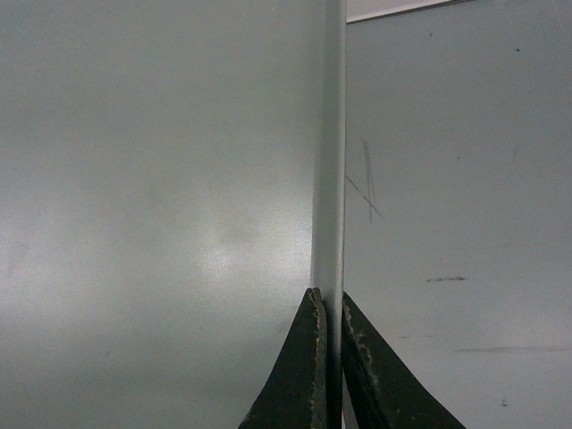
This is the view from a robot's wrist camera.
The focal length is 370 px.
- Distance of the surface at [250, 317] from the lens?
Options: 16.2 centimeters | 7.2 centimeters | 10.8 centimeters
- 10.8 centimeters
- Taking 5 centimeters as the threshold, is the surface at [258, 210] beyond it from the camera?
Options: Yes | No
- Yes
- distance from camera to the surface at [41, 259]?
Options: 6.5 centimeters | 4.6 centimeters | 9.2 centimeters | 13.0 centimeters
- 13.0 centimeters
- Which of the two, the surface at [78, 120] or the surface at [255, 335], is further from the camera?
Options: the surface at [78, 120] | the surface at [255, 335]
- the surface at [78, 120]
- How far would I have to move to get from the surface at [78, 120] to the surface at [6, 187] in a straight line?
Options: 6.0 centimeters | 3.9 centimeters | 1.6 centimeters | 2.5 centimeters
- 3.9 centimeters
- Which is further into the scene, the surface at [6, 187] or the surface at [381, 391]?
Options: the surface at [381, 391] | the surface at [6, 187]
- the surface at [6, 187]
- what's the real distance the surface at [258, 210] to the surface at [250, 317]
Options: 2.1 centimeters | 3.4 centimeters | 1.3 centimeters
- 3.4 centimeters
